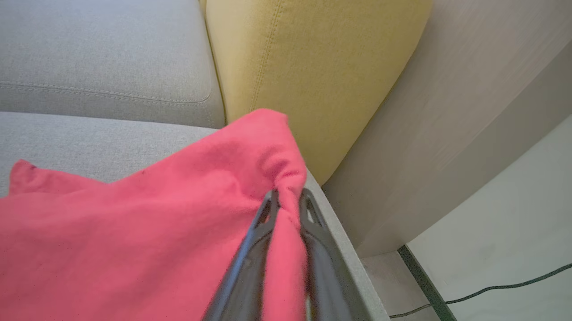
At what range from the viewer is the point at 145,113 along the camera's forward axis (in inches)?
14.57

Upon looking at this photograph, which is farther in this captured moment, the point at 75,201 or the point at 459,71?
the point at 459,71

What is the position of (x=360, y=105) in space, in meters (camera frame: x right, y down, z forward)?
(0.152, -0.150, 0.451)

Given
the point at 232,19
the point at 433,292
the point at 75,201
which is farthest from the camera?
the point at 433,292

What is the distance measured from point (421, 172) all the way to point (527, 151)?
0.896 ft

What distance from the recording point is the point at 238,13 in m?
0.410

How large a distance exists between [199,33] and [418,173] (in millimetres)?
707

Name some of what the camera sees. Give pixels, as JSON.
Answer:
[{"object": "dark cable", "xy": [510, 286]}]

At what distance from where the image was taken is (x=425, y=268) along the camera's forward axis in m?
0.660

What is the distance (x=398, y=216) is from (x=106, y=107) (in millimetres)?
604

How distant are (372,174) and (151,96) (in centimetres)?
48.0

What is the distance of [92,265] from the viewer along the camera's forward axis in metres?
0.117

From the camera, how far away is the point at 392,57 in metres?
0.389

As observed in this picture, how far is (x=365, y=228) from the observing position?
0.561 meters

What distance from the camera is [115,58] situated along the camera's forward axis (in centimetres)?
37.4

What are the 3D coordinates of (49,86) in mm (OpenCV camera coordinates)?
(-351, -137, 308)

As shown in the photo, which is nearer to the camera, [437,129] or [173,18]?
[437,129]

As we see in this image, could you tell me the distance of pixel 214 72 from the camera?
536 millimetres
